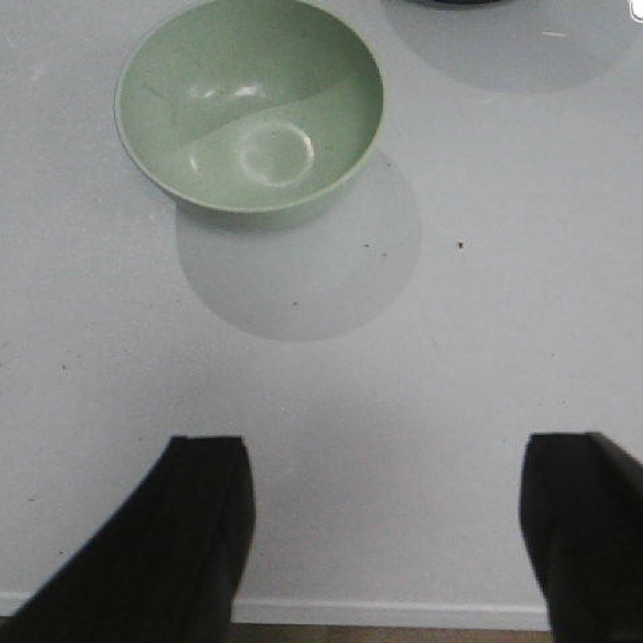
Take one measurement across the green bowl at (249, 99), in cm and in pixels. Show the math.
Actual size: about 13.4 cm
Opposite edges: (115, 106), (382, 106)
Apparent size = 382 - 115 = 267 px
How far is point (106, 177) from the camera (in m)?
0.378
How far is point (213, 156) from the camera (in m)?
0.388
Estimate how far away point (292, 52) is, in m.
0.383
